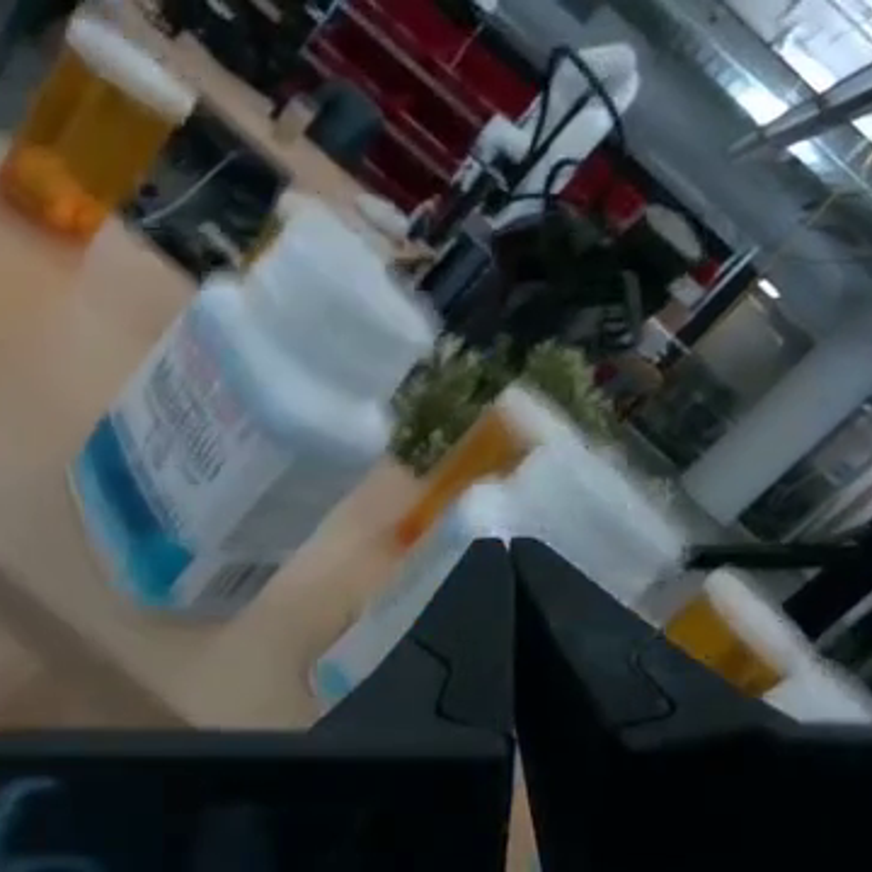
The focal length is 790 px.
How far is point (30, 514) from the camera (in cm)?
17.1
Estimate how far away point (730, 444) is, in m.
4.134
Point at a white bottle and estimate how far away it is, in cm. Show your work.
Pixel: (243, 434)
Edges: (112, 573), (384, 271)
Size in pixels = √((384 - 112)² + (573 - 271)²) = 406 px
True size ≈ 9.1 cm
Distance from the camera = focal length · true size / size in pixels = 790 · 9.1 / 406 = 17.7 cm
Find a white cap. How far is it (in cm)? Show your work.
Pixel: (333, 311)
Edges: (271, 247), (407, 370)
Size in pixels = √((407 - 271)² + (370 - 247)²) = 183 px
True size ≈ 4.0 cm
Distance from the camera = focal length · true size / size in pixels = 790 · 4.0 / 183 = 17.3 cm
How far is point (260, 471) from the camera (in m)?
0.162
